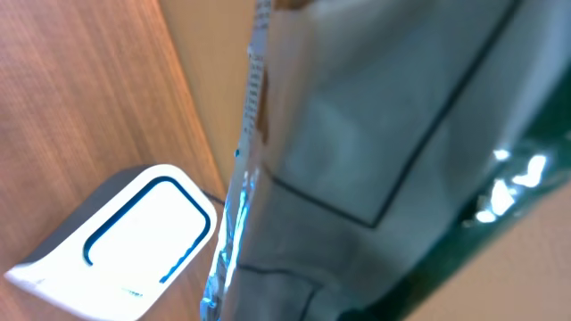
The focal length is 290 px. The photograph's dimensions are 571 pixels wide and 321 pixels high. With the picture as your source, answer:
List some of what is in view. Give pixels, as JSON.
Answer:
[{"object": "green bag", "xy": [384, 134]}]

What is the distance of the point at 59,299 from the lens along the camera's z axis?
0.21 meters

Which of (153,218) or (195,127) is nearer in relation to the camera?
(153,218)

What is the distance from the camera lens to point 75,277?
0.634ft

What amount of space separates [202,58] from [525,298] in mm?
409

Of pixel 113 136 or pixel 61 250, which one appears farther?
pixel 113 136

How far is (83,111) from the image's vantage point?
0.852 feet

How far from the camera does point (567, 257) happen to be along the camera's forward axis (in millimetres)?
234

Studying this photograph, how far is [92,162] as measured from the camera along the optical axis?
10.34 inches

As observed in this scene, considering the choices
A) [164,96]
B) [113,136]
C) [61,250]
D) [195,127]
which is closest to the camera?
[61,250]

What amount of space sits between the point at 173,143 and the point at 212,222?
4.93 inches

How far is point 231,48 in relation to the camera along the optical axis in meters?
0.32

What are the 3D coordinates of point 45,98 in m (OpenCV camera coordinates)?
(-0.196, -0.051, 0.237)

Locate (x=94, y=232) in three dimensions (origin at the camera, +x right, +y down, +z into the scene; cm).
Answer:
(-13.0, 5.0, 19.8)

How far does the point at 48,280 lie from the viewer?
0.619 ft

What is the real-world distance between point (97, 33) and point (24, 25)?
0.183 ft

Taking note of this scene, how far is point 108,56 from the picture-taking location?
0.928 ft

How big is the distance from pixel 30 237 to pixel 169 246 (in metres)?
0.10
